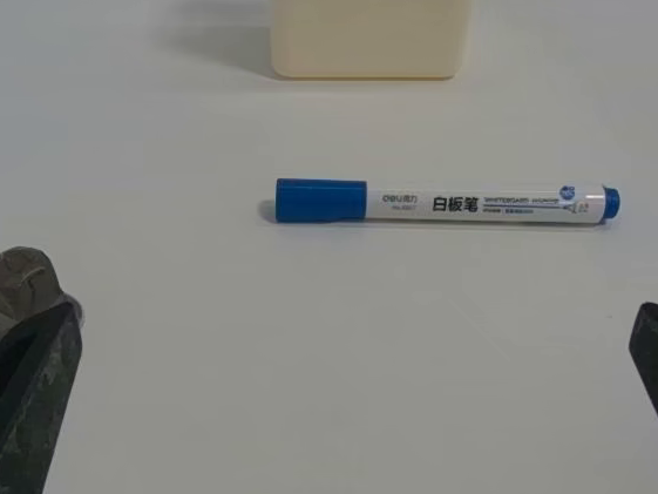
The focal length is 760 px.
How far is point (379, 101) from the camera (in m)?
0.418
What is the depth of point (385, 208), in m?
0.319
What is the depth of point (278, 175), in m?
0.354
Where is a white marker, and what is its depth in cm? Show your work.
Position in the image: (317, 201)
Edge pixels: (276, 200), (618, 203)
Apparent size = √((618 - 276)² + (203 - 200)²) = 342 px
Real size ≈ 14.3 cm
Distance from the camera = focal length · real size / apparent size = 760 · 14.3 / 342 = 31.8 cm
